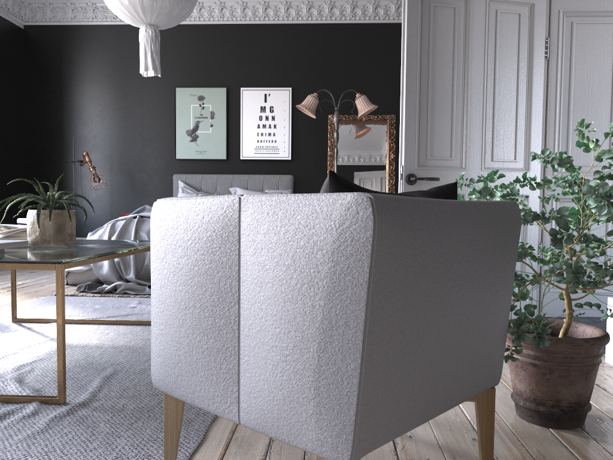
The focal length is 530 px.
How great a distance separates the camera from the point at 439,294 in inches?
46.0

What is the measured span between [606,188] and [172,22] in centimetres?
384

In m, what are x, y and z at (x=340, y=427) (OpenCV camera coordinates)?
(0.07, 0.38, 1.07)

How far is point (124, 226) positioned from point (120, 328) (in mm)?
2204

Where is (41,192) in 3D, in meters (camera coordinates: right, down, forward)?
(-1.36, -0.25, 2.72)

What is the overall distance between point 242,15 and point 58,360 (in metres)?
6.86

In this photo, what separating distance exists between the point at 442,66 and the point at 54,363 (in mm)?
2973

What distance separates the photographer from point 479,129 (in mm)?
3664

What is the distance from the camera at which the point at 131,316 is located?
3.77 meters

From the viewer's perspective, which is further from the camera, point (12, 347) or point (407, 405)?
point (12, 347)

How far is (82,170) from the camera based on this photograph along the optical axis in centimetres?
808

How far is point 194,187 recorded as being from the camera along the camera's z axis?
7838 millimetres

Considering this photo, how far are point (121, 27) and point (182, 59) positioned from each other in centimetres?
105

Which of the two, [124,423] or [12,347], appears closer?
[124,423]

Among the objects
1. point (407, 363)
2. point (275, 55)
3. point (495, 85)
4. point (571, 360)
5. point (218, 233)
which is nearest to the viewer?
point (407, 363)

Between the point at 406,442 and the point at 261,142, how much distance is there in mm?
6543

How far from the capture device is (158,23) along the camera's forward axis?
4.24 m

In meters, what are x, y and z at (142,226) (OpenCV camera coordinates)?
(-1.67, -0.15, 5.40)

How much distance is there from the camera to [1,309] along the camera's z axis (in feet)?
13.2

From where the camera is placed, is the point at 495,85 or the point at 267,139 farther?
the point at 267,139

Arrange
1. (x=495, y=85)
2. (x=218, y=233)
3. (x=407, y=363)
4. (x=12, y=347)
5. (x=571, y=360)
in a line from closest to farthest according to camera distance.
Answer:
(x=407, y=363)
(x=218, y=233)
(x=571, y=360)
(x=12, y=347)
(x=495, y=85)

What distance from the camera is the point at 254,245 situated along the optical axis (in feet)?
3.95

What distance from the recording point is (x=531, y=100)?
3733mm
